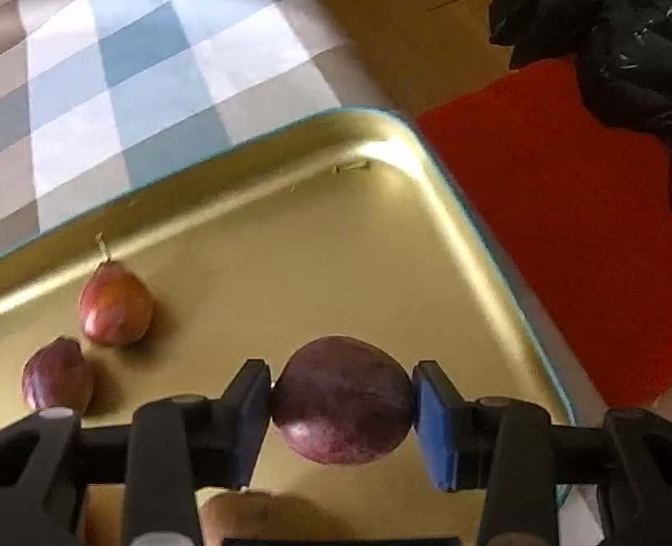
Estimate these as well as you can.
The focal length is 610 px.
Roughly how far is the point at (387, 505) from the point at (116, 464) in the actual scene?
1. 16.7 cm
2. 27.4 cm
1. 16.7 cm
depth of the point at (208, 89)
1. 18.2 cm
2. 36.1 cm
2. 36.1 cm
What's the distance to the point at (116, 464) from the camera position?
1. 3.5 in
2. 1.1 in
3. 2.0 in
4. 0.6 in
1. 3.5 in
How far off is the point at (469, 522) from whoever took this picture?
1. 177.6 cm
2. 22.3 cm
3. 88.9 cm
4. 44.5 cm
2. 22.3 cm
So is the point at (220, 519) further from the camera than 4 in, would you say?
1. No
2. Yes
2. Yes
